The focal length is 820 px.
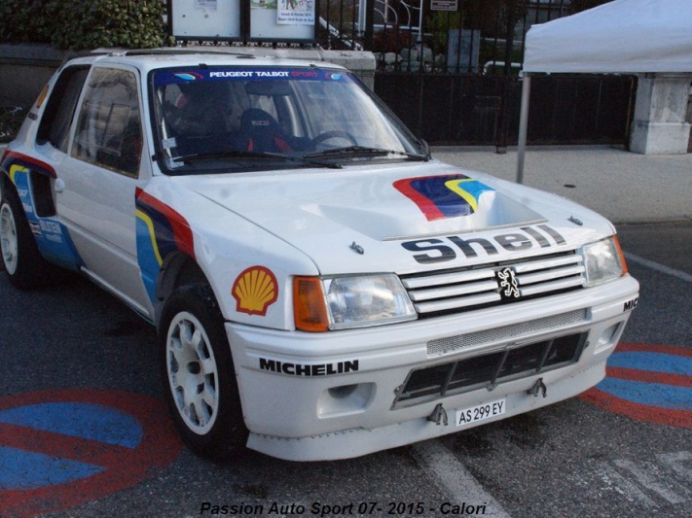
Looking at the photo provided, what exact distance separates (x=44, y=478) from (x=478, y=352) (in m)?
1.81

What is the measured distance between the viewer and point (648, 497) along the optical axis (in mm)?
3245

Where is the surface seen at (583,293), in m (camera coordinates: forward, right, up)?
(3.49, 1.01, -0.15)

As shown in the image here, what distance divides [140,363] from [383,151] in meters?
1.80

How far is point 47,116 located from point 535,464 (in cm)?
390

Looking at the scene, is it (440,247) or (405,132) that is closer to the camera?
(440,247)

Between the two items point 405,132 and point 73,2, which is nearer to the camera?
point 405,132

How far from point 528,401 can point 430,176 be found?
1279mm

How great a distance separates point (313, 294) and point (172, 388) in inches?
38.6

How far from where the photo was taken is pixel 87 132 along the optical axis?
481 centimetres

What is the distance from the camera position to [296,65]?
473 centimetres

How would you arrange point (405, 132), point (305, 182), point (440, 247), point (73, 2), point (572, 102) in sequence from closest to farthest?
point (440, 247) → point (305, 182) → point (405, 132) → point (73, 2) → point (572, 102)

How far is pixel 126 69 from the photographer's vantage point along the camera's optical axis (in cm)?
453

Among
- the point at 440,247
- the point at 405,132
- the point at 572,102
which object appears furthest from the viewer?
the point at 572,102

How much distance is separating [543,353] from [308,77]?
2166 mm

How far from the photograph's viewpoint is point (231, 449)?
3.30 metres

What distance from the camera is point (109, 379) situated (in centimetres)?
435

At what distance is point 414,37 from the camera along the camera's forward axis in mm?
12497

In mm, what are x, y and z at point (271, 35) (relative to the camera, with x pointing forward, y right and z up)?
(11066, -1011, 3019)

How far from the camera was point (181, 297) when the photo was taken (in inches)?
133

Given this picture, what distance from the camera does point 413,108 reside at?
11.8 metres

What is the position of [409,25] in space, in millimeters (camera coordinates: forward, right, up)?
(11801, 909, 3357)

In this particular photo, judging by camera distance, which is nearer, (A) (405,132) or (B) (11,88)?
(A) (405,132)
